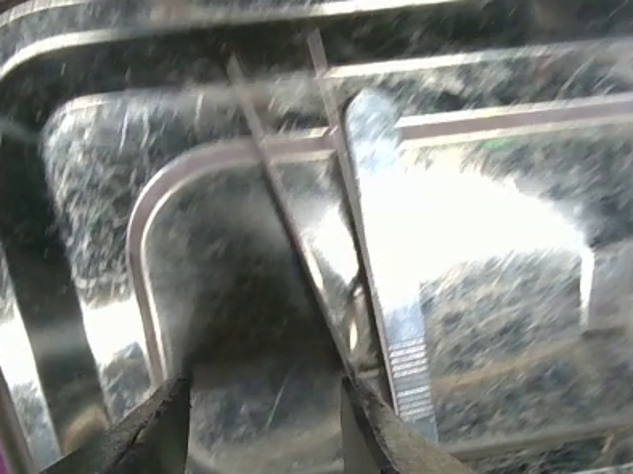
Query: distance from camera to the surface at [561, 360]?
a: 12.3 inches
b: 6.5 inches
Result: b
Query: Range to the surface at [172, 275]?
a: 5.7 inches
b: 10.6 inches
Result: a
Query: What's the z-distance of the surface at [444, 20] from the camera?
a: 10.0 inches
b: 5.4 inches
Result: b
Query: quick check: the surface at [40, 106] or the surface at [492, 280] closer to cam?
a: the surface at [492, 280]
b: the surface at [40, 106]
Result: b
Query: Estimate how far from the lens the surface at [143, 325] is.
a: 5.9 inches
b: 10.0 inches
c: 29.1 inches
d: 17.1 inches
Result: a
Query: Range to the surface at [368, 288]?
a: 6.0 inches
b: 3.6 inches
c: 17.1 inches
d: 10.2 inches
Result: a
